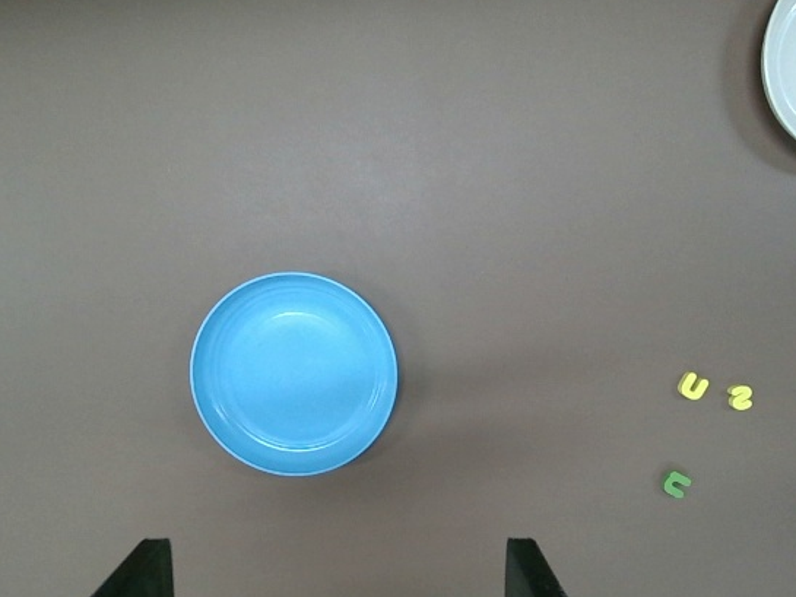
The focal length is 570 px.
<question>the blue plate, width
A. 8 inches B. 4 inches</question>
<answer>A.</answer>
